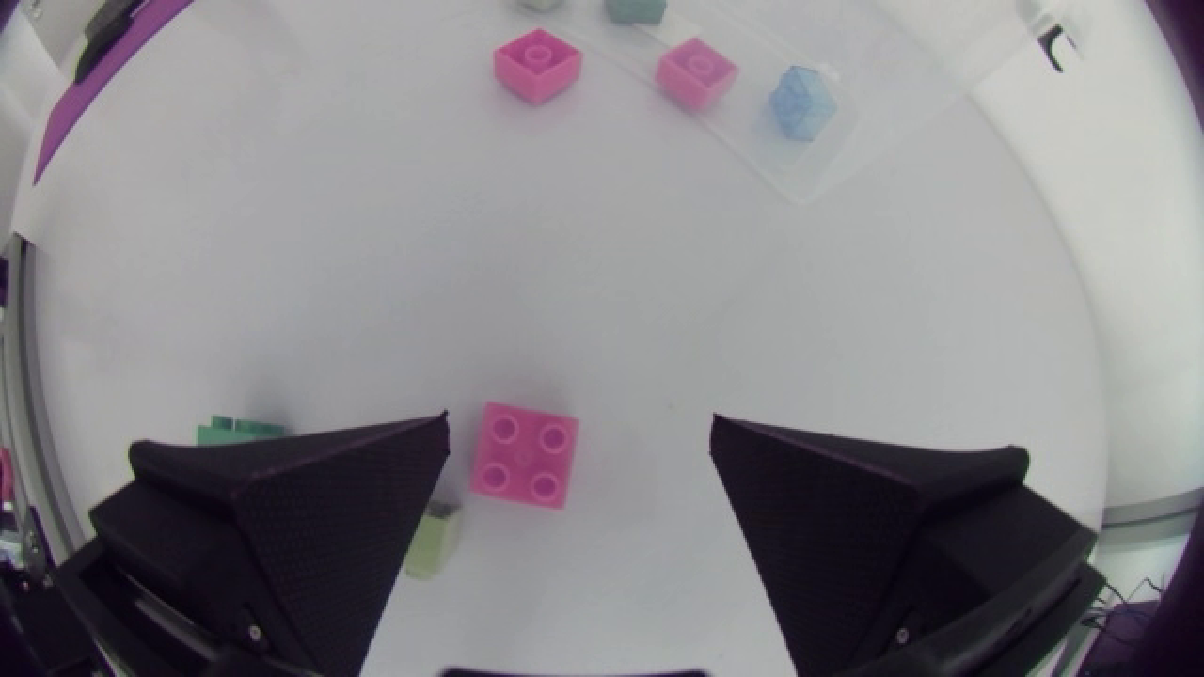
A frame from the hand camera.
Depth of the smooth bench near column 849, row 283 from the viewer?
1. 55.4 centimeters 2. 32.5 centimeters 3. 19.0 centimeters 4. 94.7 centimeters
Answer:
3. 19.0 centimeters
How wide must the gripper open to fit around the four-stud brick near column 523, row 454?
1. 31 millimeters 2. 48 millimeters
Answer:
1. 31 millimeters
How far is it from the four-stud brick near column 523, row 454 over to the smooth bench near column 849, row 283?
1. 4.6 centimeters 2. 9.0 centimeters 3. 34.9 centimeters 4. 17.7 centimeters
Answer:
4. 17.7 centimeters
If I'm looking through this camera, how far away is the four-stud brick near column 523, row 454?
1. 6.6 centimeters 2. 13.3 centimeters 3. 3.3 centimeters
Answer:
2. 13.3 centimeters
